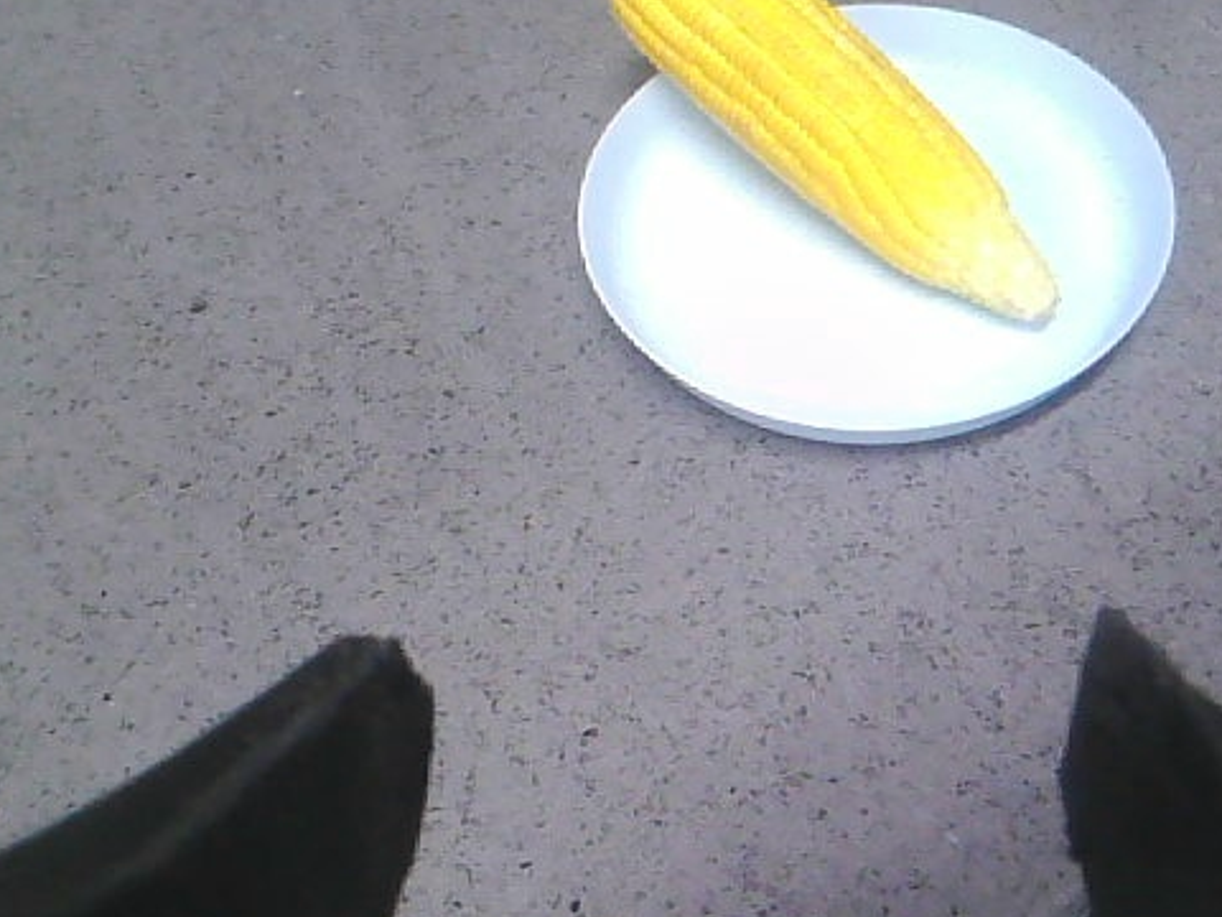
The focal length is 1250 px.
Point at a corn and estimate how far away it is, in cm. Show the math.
Position in the image: (709, 3)
Edge pixels: (782, 177), (888, 61)
Size in pixels = √((888 − 782)² + (177 − 61)²) = 157 px
Physical size ≈ 4.6 cm
Depth = focal length × physical size / size in pixels = 1250 × 4.6 / 157 = 36.6 cm
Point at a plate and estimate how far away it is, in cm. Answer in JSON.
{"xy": [742, 291], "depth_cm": 38.9}
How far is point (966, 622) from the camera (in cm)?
32.5
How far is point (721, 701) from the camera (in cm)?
31.7
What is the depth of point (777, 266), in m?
0.39
